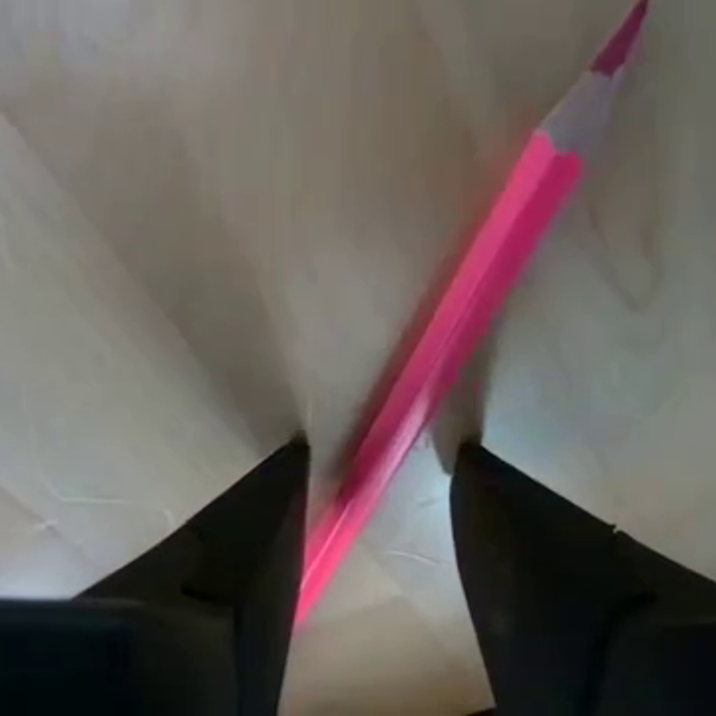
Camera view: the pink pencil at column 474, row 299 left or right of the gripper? Pretty sure it's right.
